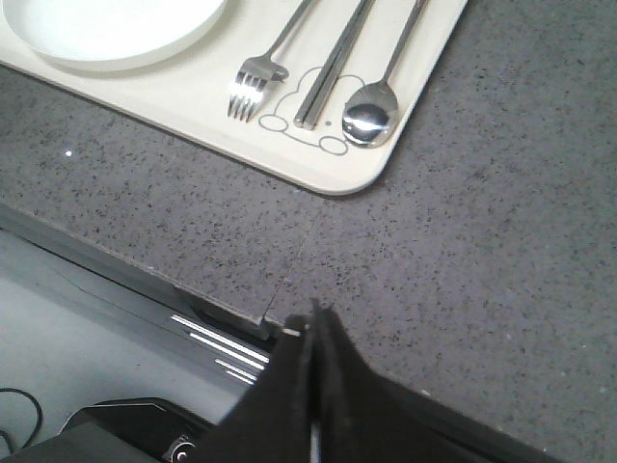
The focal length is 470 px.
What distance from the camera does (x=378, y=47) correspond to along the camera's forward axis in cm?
36.5

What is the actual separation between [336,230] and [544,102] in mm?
177

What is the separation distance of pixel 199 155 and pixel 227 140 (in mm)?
22

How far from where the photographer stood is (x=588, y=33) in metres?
0.367

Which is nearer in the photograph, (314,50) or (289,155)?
(289,155)

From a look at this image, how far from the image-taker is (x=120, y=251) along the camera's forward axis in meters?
0.294

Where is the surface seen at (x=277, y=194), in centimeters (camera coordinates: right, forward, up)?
(-1.9, 30.9, 1.7)

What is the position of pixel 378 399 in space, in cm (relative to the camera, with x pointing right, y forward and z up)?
(1.2, 7.6, -2.9)

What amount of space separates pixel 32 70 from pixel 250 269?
0.234 m

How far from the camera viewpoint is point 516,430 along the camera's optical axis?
0.788ft

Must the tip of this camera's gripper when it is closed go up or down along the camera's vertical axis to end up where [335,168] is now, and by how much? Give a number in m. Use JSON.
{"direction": "up", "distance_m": 0.066}

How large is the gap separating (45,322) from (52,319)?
1.6 centimetres

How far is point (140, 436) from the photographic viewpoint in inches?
34.29

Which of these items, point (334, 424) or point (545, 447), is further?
point (545, 447)

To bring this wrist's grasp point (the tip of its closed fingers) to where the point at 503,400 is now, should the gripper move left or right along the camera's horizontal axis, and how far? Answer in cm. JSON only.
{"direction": "right", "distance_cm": 9.9}

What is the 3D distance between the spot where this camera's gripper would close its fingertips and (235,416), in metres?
0.046

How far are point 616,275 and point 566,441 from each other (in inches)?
3.95

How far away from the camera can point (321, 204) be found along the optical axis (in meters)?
0.305

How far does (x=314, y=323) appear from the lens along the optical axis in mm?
108

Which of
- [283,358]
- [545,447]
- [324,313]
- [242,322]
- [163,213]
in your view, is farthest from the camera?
[163,213]

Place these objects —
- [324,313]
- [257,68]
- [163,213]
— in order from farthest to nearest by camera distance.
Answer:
1. [257,68]
2. [163,213]
3. [324,313]

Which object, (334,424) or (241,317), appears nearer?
(334,424)

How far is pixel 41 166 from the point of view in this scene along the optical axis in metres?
0.324

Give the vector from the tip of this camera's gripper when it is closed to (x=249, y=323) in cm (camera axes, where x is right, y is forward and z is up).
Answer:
(-3.6, 16.0, -2.8)

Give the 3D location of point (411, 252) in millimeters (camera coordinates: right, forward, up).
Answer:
(64, 287, -19)

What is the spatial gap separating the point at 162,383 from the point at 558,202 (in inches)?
36.42

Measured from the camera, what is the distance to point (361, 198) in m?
0.306
